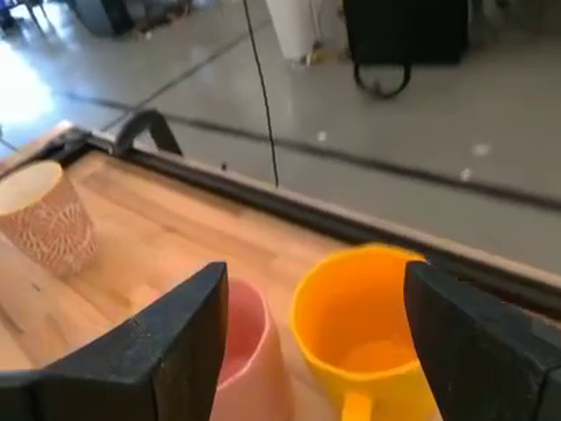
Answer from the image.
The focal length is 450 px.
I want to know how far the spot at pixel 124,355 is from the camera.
6cm
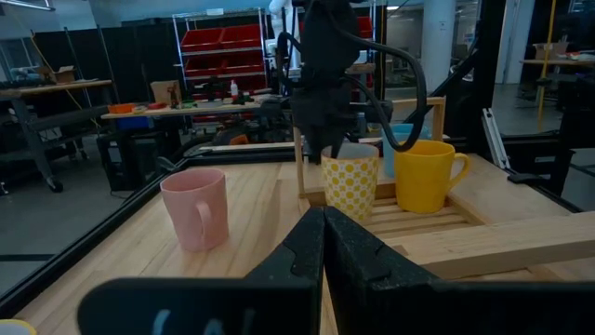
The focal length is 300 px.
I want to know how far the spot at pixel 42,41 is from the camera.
421cm
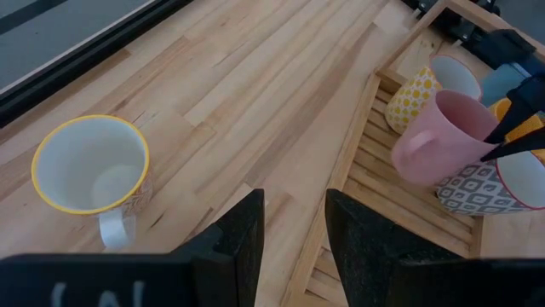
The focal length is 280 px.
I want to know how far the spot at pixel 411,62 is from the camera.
53cm
